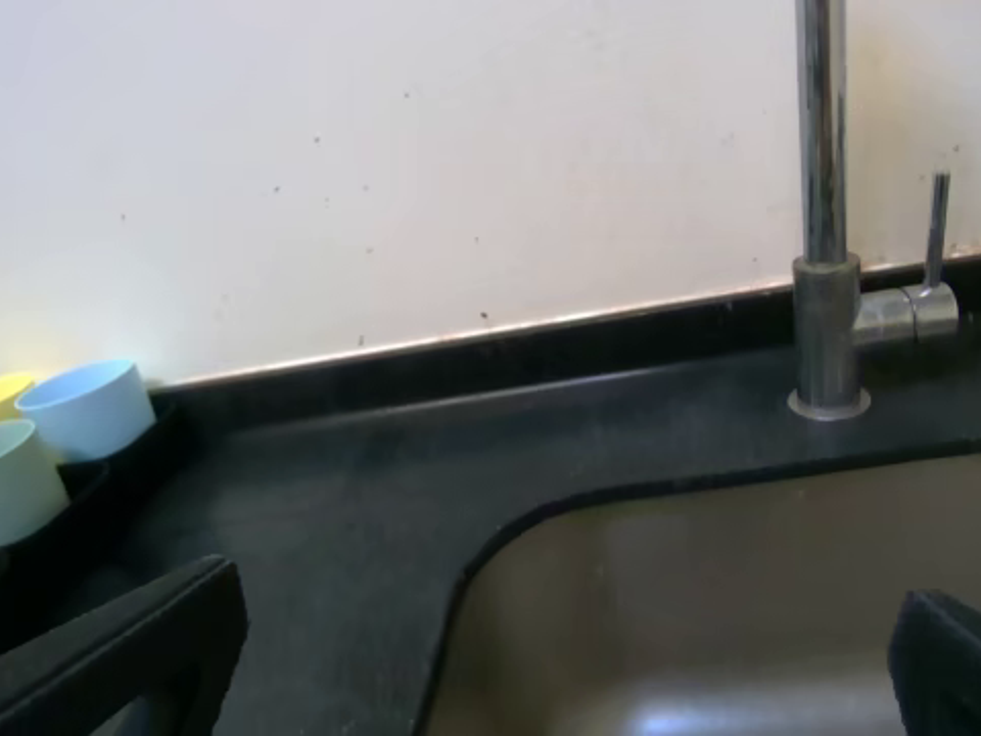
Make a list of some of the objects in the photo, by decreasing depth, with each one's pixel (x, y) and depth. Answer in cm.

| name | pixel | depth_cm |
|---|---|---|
| light blue cup | [92, 411] | 46.8 |
| metal faucet | [832, 317] | 39.3 |

